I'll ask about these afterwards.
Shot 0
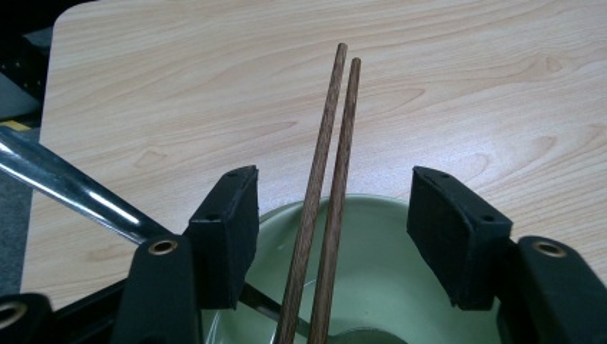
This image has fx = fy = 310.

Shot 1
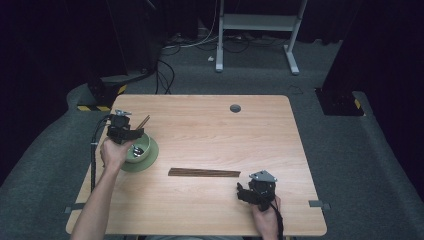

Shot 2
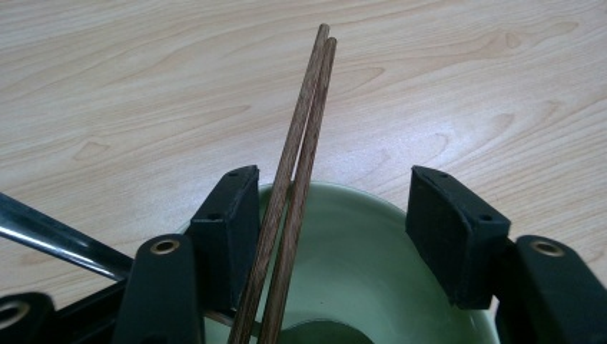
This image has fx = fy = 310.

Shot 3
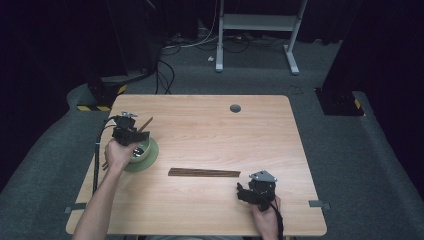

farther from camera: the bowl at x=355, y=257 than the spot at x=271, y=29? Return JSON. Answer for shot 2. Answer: {"value": false}
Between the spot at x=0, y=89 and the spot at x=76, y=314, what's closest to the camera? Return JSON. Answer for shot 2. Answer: {"value": "spot at x=76, y=314"}
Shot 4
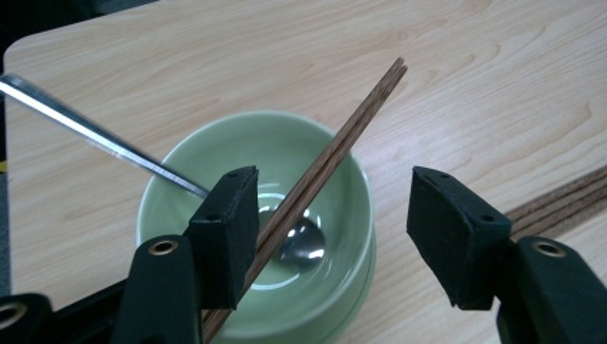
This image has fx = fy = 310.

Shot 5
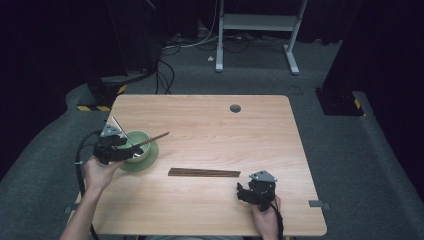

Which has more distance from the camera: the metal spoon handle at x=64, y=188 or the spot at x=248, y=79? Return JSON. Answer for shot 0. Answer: {"value": "spot at x=248, y=79"}
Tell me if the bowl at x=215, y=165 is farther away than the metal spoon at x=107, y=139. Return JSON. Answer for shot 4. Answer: {"value": true}
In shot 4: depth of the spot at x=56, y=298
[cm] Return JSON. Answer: {"value_cm": 20.4}
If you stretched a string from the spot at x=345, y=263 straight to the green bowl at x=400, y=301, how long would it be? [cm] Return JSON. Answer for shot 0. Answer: {"value_cm": 3.2}
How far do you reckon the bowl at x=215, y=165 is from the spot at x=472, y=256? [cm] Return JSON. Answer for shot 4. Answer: {"value_cm": 16.0}
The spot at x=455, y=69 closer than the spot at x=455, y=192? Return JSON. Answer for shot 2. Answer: {"value": false}
